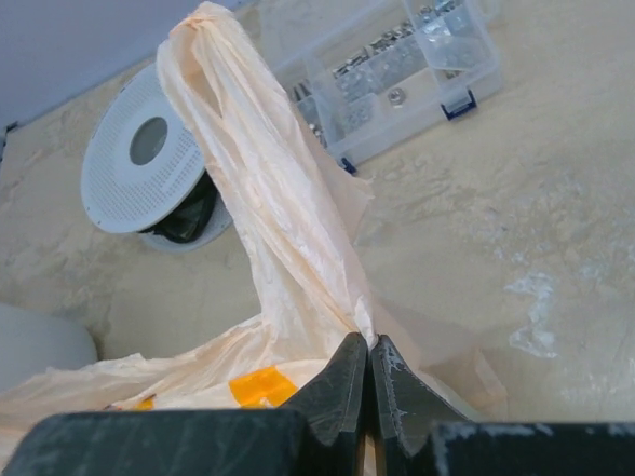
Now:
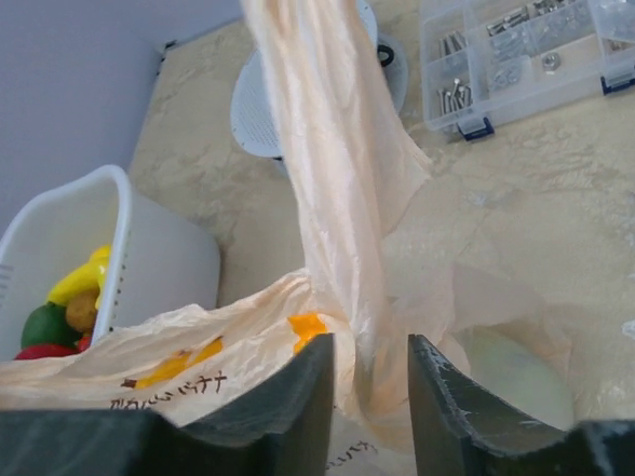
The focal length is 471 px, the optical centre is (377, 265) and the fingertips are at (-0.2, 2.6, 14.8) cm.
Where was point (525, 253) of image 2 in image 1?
[406, 284]
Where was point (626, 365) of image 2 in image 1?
[520, 376]
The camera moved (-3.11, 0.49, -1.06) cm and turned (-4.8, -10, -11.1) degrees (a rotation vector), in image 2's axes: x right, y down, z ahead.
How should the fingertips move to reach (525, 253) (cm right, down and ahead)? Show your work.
In image 1: (406, 284)
Lens distortion: small
Corrected for the turn = (406, 284) rotated by (4.8, 10, 11.1) degrees = (489, 258)
Disparity in x = 489 - 525 = -36 px
Pixels from centre = 489 - 377 = 112 px
Depth = (focal length · move right - pixels from centre · move ahead) / disparity = (471 · (-3.11) - 112 · (-1.06)) / (-36) = (-1464.81 - (-118.72)) / (-36) = -1346.09 / (-36) = 37.4 cm
Right of the camera = (x - centre x) · depth / focal length = (525 - 377) · 37.4 / 471 = 11.8 cm
Down from the camera = (y - centre y) · depth / focal length = (253 - 265) · 37.4 / 471 = -1.0 cm
Offset = (right, down, depth) - fingertips = (11.8, -1.0, 37.4) - (-0.2, 2.6, 14.8) = (12.0, -3.6, 22.6) cm
Between the fingers? no
